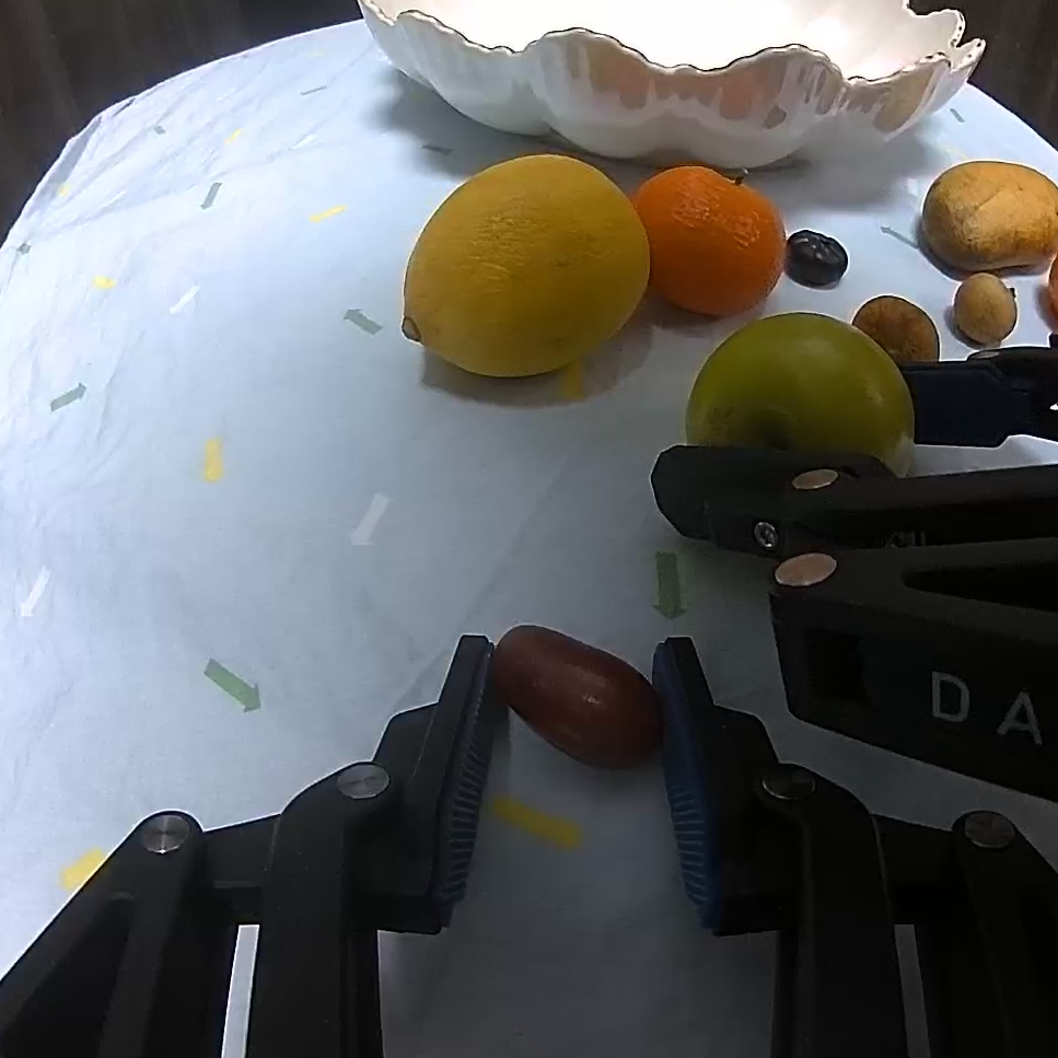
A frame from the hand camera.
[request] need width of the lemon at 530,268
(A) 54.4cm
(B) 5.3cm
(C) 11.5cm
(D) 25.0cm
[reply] B
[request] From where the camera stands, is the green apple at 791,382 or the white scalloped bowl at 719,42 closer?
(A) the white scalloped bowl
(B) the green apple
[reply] B
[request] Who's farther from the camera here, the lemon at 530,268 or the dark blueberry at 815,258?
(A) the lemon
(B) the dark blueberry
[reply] B
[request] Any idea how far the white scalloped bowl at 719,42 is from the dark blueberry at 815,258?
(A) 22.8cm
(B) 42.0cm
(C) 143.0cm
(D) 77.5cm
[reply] A
